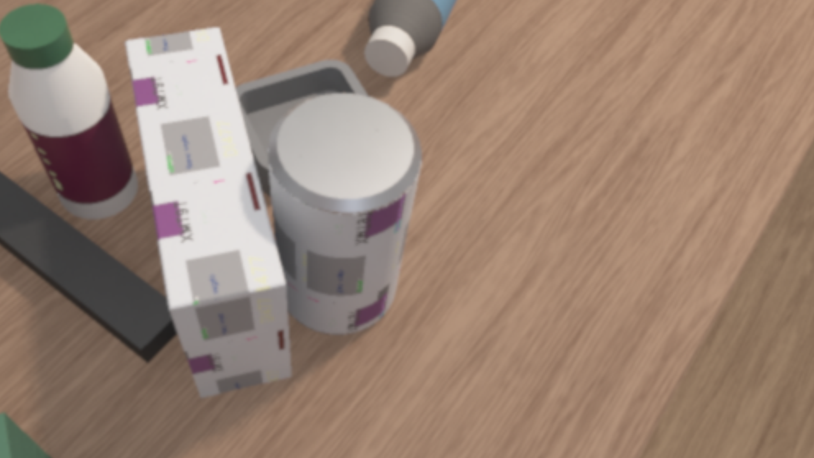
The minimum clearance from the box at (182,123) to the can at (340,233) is 4 mm.
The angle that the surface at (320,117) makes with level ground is 0 deg.
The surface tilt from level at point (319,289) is 90 deg.
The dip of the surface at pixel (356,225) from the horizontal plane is 90 deg.
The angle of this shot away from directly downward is 35 deg.
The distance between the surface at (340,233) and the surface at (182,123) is 96 mm.
